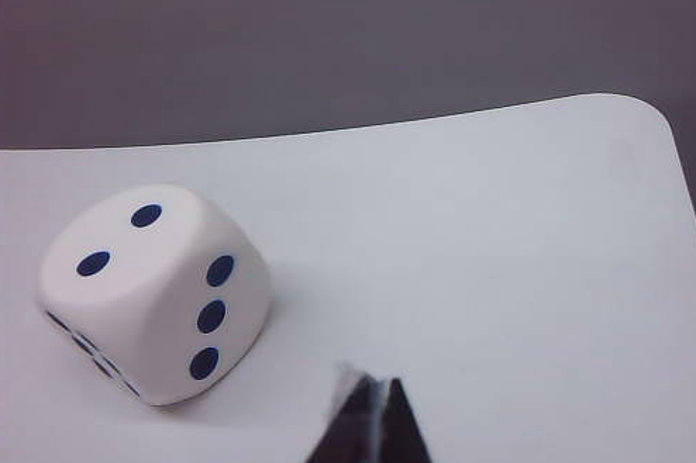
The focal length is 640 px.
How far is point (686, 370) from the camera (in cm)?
29.8
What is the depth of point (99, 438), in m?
0.321
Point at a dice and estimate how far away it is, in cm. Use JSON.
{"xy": [154, 290], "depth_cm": 28.9}
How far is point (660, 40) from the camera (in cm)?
80.6
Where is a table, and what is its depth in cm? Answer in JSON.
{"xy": [545, 269], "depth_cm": 35.9}
